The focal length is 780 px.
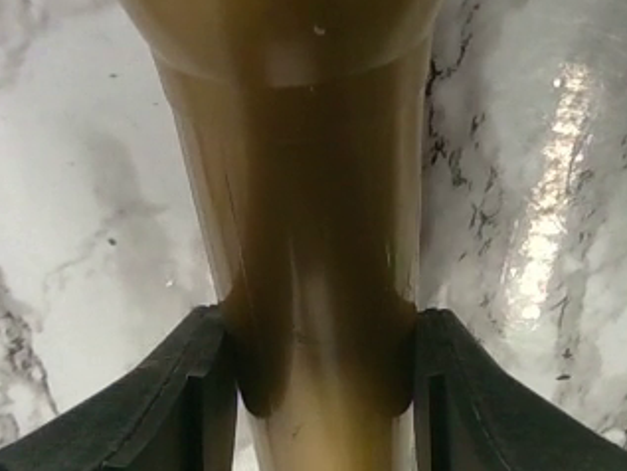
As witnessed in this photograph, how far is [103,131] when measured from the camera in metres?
0.153

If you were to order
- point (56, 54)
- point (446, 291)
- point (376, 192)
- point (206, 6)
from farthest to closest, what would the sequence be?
point (446, 291)
point (56, 54)
point (376, 192)
point (206, 6)

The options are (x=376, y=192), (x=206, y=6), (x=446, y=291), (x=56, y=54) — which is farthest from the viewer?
(x=446, y=291)

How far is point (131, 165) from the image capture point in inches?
6.16

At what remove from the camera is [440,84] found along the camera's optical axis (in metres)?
0.139

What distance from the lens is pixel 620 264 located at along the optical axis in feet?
0.515

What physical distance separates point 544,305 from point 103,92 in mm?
100

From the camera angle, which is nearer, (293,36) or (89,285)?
(293,36)

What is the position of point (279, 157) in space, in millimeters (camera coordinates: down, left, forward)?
(-10, 4, 102)

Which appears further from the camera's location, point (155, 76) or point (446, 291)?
point (446, 291)

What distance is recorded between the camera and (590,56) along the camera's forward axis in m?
0.133

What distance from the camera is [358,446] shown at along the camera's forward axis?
143mm

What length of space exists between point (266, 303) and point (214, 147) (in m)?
0.029

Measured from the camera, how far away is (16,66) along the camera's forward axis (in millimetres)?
147

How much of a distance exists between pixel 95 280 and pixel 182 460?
0.279ft

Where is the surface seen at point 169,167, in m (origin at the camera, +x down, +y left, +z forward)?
(-0.014, 0.028, 0.156)

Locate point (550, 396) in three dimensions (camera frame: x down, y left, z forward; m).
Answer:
(0.038, -0.056, 0.180)

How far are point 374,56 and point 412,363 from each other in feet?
0.210

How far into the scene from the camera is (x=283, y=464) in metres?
0.150

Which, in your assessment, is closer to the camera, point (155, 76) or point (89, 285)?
point (155, 76)

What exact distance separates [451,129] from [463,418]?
6.9cm

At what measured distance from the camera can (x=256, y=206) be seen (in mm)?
109

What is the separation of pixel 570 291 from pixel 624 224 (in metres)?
0.019
